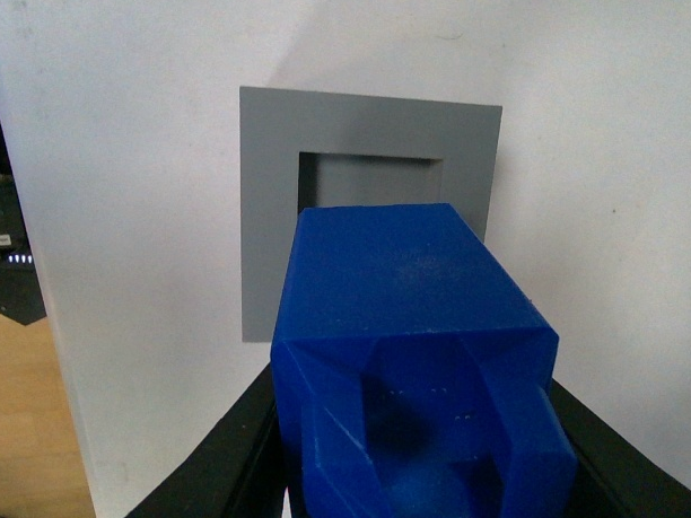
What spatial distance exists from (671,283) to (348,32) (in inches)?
10.11

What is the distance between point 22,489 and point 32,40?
50.10 inches

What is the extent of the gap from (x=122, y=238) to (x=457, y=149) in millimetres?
172

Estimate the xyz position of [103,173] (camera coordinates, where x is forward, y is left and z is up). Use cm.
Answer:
(22.0, 11.9, 4.2)

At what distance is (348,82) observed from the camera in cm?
22.6

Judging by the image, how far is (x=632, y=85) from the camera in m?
0.250

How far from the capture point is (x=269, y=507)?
77 millimetres

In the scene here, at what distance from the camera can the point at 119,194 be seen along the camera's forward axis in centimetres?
22.4

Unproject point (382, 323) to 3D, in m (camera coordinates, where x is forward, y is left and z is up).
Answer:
(0.071, -0.006, -0.010)

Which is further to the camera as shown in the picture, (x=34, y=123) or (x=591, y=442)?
(x=34, y=123)

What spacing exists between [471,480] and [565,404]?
0.021 m

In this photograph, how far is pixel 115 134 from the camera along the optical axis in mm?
217

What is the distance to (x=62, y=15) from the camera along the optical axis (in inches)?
7.94

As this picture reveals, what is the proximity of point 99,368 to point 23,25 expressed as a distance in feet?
0.557

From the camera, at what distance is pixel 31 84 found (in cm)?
20.6

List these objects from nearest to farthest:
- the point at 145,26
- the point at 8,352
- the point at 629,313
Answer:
the point at 145,26
the point at 629,313
the point at 8,352

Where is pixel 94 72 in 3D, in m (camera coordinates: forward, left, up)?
(0.209, 0.117, 0.087)

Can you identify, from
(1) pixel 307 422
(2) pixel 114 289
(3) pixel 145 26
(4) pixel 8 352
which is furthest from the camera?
(4) pixel 8 352

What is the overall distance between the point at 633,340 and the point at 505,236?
0.124 metres

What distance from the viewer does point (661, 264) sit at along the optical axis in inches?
11.16

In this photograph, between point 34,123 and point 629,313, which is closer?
point 34,123

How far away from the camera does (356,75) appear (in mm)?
226
